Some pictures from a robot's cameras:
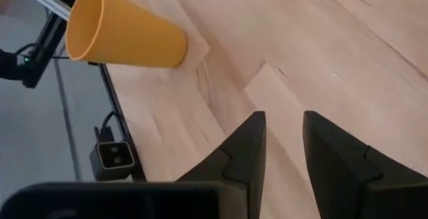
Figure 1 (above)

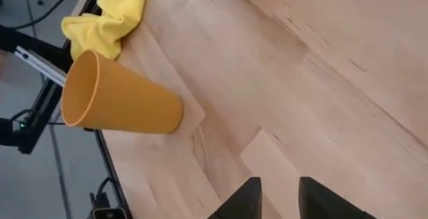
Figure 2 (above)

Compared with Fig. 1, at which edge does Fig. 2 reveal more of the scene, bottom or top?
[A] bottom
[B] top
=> [B] top
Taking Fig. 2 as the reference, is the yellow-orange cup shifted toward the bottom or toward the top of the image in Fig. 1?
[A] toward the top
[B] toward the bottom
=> [A] toward the top
